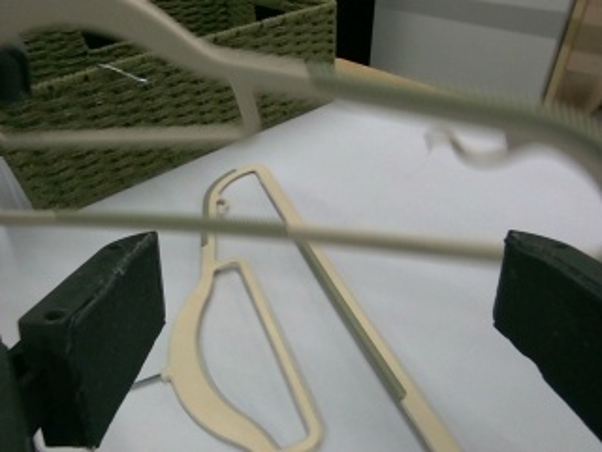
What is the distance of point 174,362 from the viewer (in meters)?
0.257

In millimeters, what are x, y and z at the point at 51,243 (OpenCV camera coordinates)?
(-223, 16, 359)

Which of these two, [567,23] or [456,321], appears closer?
[456,321]

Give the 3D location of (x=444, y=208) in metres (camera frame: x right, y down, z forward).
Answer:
(0.126, -0.016, 0.360)

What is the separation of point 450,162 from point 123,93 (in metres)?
0.322

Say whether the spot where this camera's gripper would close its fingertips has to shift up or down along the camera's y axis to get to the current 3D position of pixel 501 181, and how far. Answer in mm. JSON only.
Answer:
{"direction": "up", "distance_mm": 48}

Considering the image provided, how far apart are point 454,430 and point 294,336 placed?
10.6 centimetres

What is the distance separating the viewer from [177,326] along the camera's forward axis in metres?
0.277

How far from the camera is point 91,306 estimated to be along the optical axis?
0.068 metres

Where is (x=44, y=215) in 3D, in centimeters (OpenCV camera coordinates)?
(-24.5, -1.0, 38.4)

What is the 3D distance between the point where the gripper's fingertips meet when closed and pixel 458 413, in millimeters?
167

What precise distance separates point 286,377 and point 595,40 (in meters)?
1.455

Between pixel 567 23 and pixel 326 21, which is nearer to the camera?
pixel 326 21

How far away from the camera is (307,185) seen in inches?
15.79

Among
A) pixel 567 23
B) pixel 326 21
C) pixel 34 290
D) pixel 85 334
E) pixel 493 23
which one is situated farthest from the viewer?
pixel 493 23

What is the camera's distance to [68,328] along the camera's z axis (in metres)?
0.062

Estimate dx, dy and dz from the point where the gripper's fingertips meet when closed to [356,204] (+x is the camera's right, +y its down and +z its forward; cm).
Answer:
(4.4, -2.6, 25.9)

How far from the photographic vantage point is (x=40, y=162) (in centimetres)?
35.6

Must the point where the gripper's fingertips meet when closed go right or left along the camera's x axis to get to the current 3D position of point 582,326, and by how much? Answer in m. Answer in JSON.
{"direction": "right", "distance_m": 0.045}

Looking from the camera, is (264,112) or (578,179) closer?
(578,179)

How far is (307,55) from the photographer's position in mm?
481

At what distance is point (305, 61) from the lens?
0.483 meters

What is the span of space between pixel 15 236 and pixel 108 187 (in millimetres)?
92

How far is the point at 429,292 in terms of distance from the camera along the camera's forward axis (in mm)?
289

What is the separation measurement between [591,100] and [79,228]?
1.870m

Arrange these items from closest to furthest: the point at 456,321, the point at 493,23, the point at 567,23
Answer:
the point at 456,321 < the point at 567,23 < the point at 493,23

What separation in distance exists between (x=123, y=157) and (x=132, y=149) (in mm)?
12
